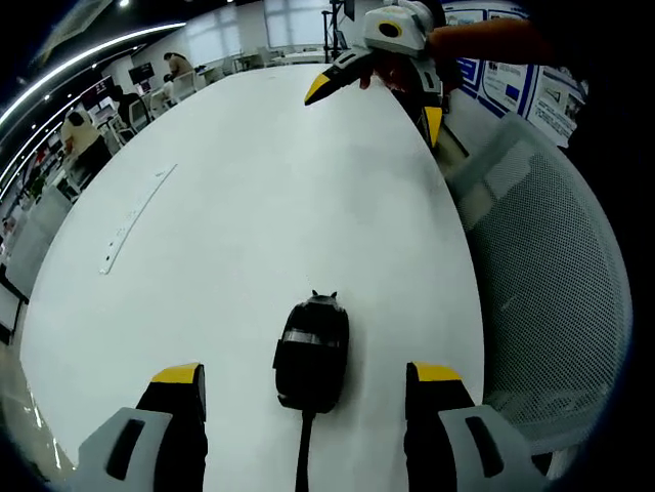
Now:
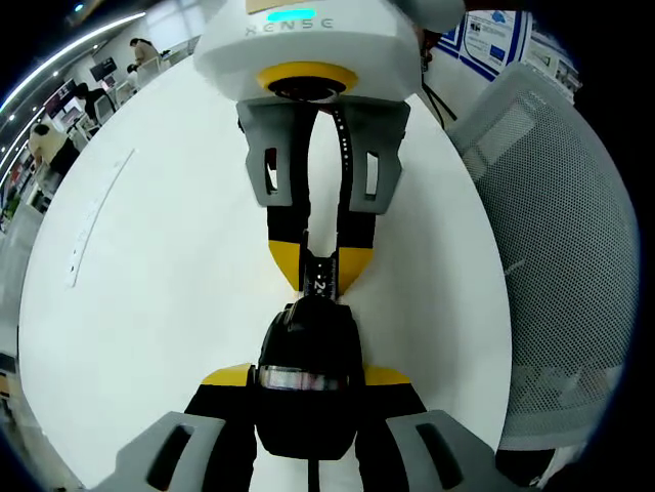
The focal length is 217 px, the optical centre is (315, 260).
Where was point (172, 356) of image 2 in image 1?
[201, 340]
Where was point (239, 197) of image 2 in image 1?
[272, 225]
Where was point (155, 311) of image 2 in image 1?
[191, 304]
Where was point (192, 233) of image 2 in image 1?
[231, 247]
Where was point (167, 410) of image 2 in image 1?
hidden
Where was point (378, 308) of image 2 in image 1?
[369, 318]
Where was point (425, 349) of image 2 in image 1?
[404, 353]
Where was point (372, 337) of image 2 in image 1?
[363, 339]
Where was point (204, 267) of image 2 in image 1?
[239, 275]
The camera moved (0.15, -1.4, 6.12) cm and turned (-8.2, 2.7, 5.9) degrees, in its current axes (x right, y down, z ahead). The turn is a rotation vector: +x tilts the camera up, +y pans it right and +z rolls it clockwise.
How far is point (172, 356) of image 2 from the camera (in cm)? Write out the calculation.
In image 1: (201, 340)
Lens distortion: too large to triangulate
Estimated depth: about 15.3 cm
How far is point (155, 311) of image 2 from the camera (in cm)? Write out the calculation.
In image 1: (191, 304)
Lens distortion: too large to triangulate
Estimated depth: about 16.9 cm
